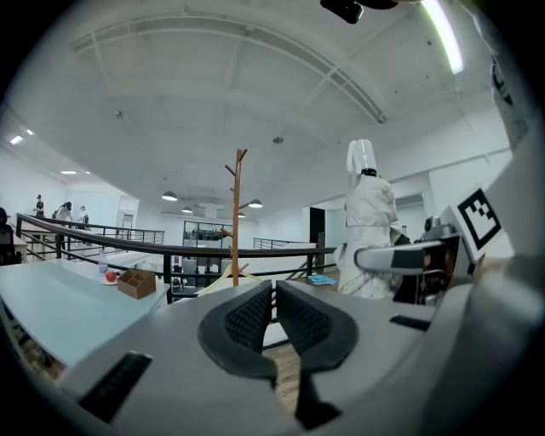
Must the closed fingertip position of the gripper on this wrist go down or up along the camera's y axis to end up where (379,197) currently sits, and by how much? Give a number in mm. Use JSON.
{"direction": "up", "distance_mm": 81}

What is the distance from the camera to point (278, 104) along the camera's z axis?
2.14 metres

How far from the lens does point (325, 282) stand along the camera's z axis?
1113 mm

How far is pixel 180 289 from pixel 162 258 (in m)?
2.41

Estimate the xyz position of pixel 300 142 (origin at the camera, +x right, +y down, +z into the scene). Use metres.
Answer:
(0.798, -2.121, 3.293)

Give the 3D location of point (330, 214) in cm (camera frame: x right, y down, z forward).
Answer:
(276.7, -16.5, 573.5)

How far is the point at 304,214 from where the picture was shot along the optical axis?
498.8 centimetres

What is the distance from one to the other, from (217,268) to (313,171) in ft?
30.22

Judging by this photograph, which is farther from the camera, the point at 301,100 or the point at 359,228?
the point at 301,100

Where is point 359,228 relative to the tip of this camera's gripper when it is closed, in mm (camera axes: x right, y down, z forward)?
(115, -38, 50)

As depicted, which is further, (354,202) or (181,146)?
(181,146)

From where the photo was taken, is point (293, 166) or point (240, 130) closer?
point (240, 130)

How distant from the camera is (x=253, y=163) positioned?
4394 millimetres

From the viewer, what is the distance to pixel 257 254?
1.25 metres

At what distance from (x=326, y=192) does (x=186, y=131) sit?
4.26 m

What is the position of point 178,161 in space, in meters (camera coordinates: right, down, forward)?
(-3.329, -2.012, 3.794)

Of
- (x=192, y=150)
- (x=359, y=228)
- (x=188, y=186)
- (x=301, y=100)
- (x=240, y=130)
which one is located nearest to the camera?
(x=359, y=228)

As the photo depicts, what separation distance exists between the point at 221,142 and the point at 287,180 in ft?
9.18

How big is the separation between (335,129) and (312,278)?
3406mm

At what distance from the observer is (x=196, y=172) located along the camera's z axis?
4.59m

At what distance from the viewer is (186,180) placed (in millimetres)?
4998

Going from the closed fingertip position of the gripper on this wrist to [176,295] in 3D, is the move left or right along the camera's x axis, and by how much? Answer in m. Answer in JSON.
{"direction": "left", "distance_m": 0.858}

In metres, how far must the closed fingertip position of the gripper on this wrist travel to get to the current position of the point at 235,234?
0.69

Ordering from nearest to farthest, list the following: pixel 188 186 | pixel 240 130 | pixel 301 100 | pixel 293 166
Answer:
pixel 301 100 → pixel 240 130 → pixel 293 166 → pixel 188 186

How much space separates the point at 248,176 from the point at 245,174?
17.0 centimetres

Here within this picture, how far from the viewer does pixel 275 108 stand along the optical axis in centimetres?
223.7

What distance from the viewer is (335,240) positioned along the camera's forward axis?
5.38m
